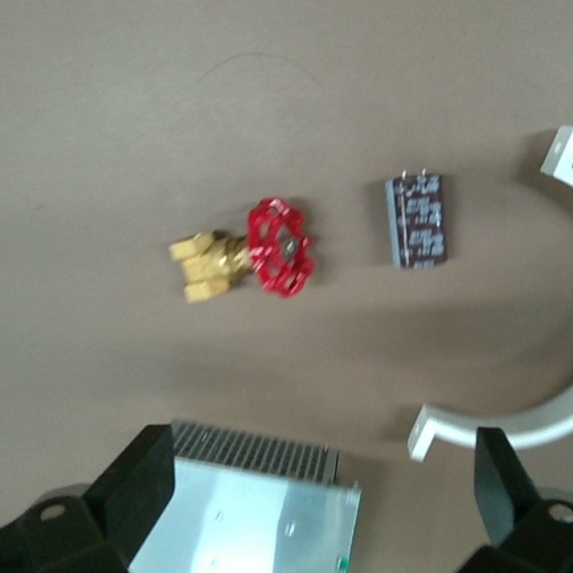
Want the dark electrolytic capacitor farther from the image centre? Push it from which side, left or right? Return JSON.
Answer:
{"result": "left"}
Keeping the red-handled brass valve seen at 215,258 visible while masking the dark electrolytic capacitor, from which side of the image should a card slide in: right or left? Return JSON.
Answer:
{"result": "right"}
Fill the blank with left or right so the sentence is incorrect for the camera view: 'The gripper is not to the ___ of the red-handled brass valve seen at 215,258.'
Return JSON.
Answer:
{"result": "right"}
